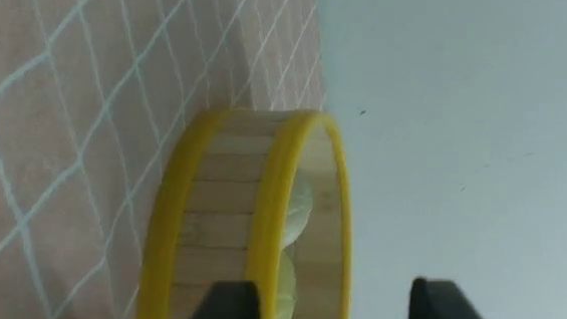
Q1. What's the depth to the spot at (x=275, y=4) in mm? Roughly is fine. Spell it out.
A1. Six hundred seventy millimetres.

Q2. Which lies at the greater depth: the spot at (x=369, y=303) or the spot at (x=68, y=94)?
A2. The spot at (x=369, y=303).

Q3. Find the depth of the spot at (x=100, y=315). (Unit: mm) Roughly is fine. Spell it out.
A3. Four hundred sixteen millimetres.

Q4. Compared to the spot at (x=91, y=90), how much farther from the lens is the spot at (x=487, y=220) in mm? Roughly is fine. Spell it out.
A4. Four hundred ninety-seven millimetres.

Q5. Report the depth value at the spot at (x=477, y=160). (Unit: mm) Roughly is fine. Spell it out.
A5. Eight hundred fifty-five millimetres.

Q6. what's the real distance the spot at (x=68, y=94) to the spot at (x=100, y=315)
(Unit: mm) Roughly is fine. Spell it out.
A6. One hundred eight millimetres.

